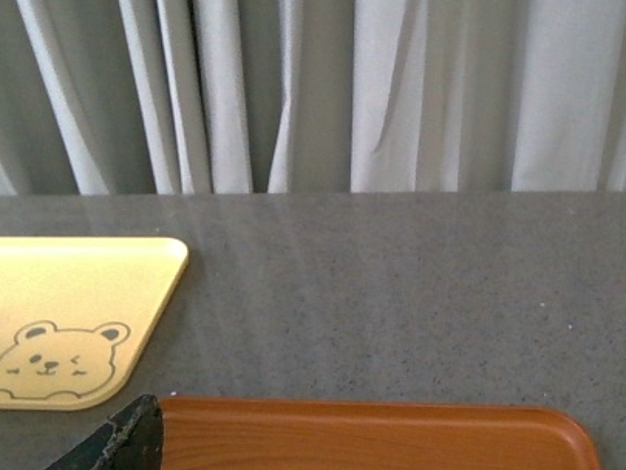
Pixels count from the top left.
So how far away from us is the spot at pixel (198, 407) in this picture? 16.7 in
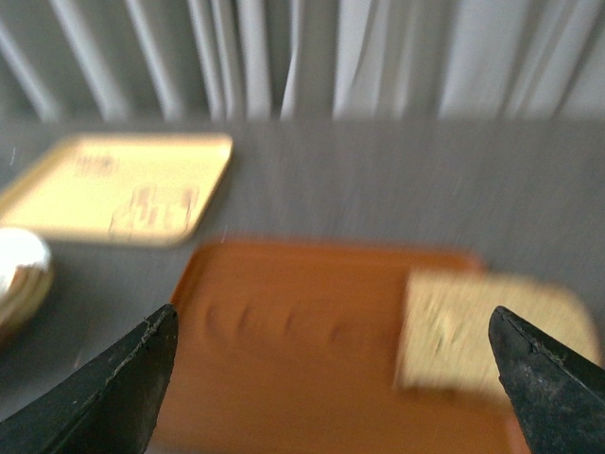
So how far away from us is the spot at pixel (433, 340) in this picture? 12.6 in
